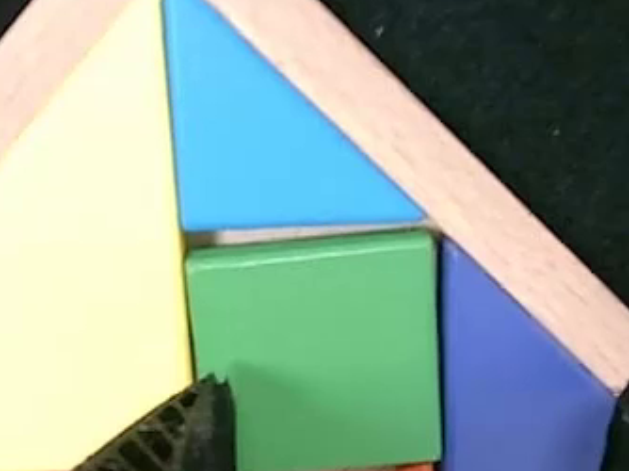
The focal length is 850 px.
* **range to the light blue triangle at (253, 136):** 12.4 centimeters
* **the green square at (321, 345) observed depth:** 12.7 centimeters
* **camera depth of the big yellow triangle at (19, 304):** 12.6 centimeters
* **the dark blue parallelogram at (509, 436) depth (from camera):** 13.7 centimeters
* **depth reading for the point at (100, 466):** 10.4 centimeters
